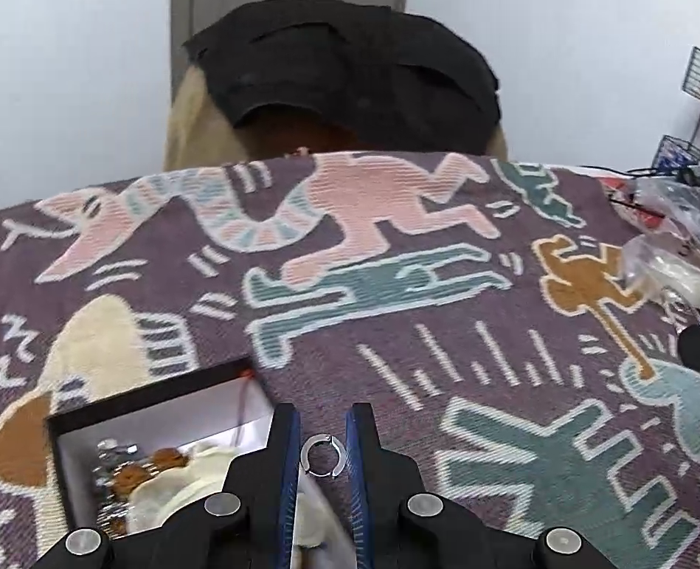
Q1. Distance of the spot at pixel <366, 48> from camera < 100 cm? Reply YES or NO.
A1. YES

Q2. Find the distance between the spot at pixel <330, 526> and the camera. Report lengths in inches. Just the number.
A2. 6.6

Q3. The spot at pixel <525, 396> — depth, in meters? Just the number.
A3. 0.286

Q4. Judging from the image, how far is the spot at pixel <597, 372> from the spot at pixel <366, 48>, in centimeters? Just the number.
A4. 53.0

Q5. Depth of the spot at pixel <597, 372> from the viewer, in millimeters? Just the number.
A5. 313

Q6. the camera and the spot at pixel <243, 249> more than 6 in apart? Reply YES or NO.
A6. YES

